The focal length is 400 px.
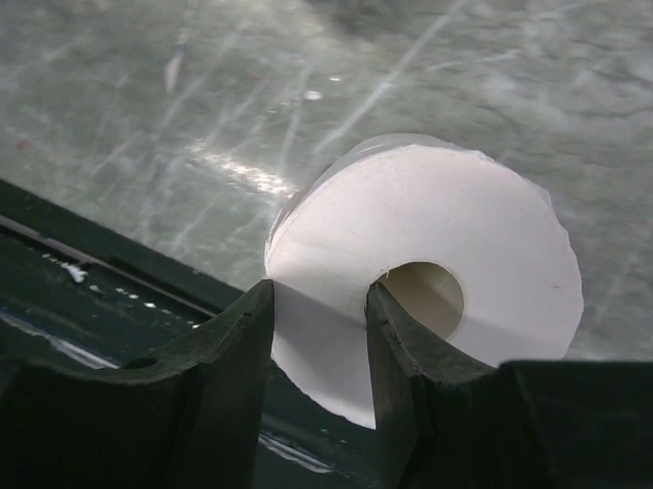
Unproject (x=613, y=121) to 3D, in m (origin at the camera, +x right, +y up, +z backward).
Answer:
(0.146, 0.063, -0.206)

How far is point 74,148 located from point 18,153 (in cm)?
4.6

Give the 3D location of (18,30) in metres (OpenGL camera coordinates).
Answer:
(-0.198, 0.134, -0.250)

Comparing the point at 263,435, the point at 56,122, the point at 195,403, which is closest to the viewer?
the point at 195,403

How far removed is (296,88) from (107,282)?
195 millimetres

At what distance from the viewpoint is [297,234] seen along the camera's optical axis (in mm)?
135

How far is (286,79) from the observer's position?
229mm

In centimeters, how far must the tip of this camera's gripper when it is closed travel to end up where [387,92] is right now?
13.0

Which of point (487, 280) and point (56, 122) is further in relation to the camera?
point (56, 122)

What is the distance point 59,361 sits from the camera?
309 millimetres

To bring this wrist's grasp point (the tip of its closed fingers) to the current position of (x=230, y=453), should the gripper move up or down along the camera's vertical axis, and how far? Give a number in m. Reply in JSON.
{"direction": "down", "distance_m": 0.027}

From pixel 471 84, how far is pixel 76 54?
240 mm

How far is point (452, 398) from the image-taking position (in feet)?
0.148

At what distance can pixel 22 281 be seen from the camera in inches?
11.78

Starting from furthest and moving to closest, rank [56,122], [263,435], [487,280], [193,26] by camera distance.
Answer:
[263,435]
[56,122]
[193,26]
[487,280]

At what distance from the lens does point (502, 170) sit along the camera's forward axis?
12.4 cm

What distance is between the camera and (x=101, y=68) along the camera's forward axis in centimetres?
24.7

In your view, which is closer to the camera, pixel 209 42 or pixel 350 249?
pixel 350 249

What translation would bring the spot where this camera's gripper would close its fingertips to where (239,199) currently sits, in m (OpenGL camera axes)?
(-0.055, 0.046, -0.104)

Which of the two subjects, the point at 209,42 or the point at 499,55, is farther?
the point at 209,42

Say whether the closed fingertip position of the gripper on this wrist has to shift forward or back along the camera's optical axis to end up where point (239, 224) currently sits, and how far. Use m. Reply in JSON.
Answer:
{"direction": "forward", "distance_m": 0.109}

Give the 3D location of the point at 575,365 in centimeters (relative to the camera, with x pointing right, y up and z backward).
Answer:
(2.0, -1.0, -3.3)

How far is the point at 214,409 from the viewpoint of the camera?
7.4 cm

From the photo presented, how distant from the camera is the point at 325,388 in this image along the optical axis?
15.1 centimetres

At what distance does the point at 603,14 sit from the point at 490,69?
5.7 cm

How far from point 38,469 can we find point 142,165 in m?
0.254
